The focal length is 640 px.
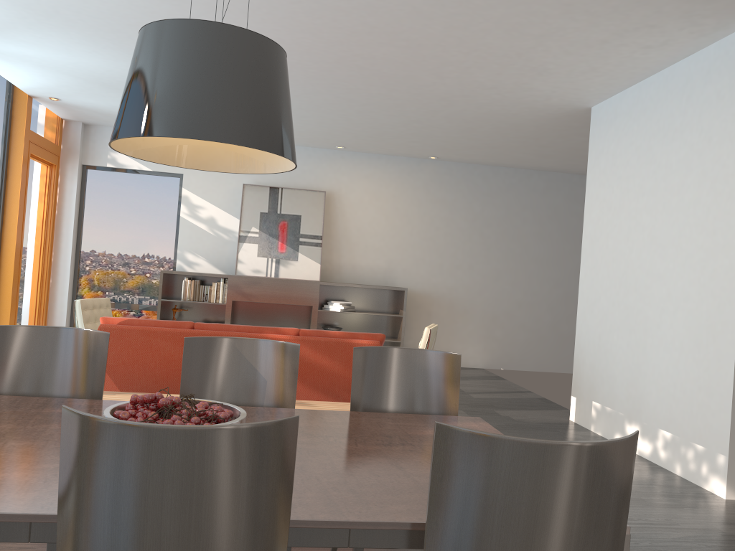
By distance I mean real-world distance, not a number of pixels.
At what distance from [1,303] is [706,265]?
292 inches

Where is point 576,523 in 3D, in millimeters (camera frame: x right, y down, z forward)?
(430, 521, 1307)

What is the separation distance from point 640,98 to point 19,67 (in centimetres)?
605

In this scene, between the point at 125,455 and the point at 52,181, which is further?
the point at 52,181

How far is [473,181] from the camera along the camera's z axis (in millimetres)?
9841

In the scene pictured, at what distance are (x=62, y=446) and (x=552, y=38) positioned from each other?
4.51 meters

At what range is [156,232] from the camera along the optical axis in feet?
30.4

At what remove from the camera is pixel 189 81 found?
1735mm

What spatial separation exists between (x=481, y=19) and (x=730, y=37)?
5.68 ft

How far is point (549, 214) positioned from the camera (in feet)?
32.8

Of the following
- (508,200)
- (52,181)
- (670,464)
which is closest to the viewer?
(670,464)

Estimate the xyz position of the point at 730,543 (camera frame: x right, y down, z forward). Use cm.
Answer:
(193, 146, 339)

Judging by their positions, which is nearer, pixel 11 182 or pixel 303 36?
pixel 303 36

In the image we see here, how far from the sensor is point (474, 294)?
32.3ft

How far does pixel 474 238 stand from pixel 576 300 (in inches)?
76.4

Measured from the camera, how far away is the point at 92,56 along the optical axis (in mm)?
5968

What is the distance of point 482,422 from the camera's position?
102 inches

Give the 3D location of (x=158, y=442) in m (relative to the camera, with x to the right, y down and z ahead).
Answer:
(-0.38, 0.32, 1.17)

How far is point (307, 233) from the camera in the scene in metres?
9.24

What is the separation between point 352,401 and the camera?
2683 mm

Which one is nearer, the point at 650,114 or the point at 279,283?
the point at 650,114

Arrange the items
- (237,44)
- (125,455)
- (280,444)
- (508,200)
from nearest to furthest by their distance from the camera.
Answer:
(125,455) < (280,444) < (237,44) < (508,200)

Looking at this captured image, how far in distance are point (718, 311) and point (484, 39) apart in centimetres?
259
